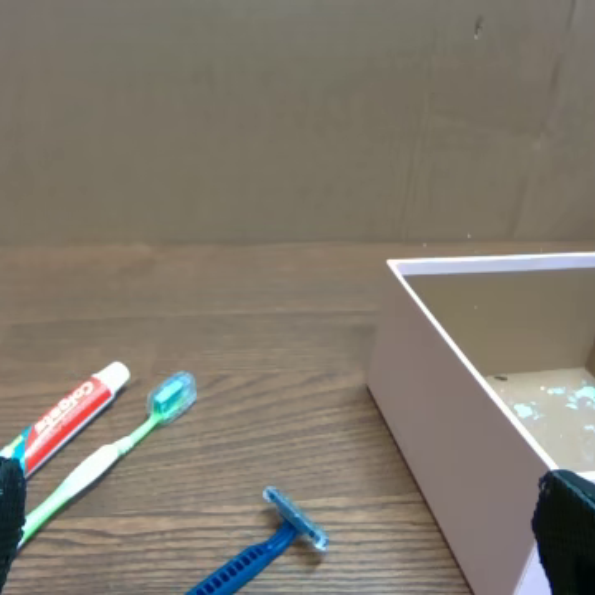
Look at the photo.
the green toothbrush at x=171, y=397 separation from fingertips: 0.27 m
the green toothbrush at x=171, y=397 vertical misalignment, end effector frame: down by 0.14 m
